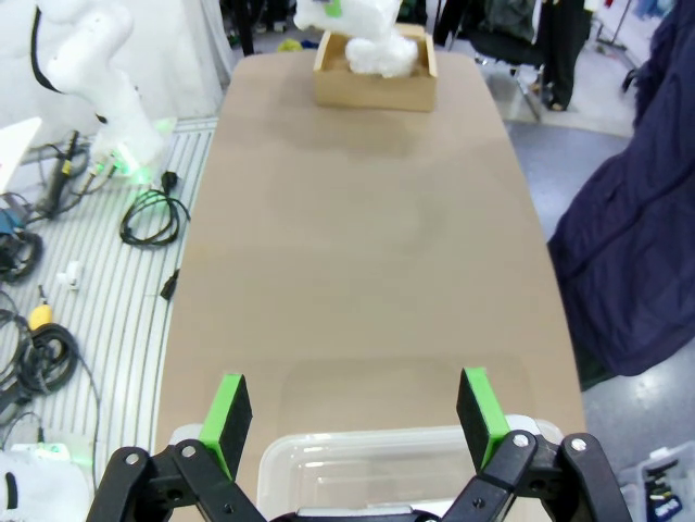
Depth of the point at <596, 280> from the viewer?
~0.601 meters.
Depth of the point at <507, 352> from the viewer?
~0.520 meters.
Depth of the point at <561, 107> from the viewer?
~2.226 meters.
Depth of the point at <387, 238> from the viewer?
~0.616 meters.
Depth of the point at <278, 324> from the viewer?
~0.547 meters.
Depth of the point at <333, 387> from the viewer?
~0.503 meters.
